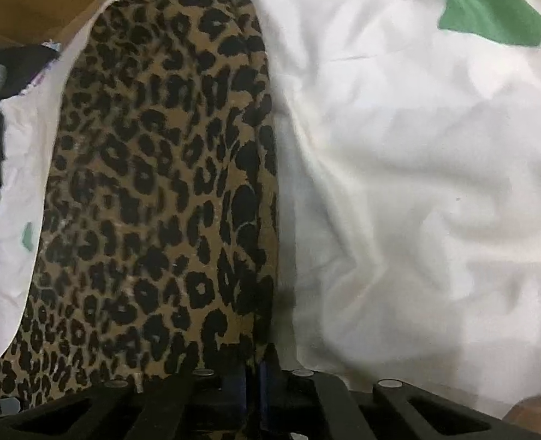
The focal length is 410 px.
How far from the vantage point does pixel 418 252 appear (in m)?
0.142

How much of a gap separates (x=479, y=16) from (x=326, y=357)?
0.158 m

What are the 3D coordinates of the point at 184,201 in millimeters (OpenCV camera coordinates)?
(-50, -11, 232)

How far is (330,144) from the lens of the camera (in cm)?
18.0

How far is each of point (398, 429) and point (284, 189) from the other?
0.443ft

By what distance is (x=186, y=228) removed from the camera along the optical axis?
0.746 ft

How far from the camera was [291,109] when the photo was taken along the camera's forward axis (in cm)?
19.9

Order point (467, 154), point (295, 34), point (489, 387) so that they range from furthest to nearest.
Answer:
point (295, 34) > point (467, 154) > point (489, 387)

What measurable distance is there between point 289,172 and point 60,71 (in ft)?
1.601

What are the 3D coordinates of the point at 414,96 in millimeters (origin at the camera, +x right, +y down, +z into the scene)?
(59, -52, 157)

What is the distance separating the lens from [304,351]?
6.44 inches

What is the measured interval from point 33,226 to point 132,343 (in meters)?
0.314

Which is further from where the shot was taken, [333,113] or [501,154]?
[333,113]

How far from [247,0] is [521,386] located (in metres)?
0.247

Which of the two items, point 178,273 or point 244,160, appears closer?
point 244,160

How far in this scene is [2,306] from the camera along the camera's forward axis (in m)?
0.505

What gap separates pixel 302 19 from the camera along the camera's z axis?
0.691 ft

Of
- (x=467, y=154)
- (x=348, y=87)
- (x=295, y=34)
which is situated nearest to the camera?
(x=467, y=154)

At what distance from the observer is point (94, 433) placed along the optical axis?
61mm

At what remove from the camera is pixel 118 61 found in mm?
307

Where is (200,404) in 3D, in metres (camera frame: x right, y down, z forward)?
(-0.016, 0.041, 0.084)

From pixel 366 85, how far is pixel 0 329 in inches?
23.61

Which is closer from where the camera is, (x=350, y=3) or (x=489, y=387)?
(x=489, y=387)
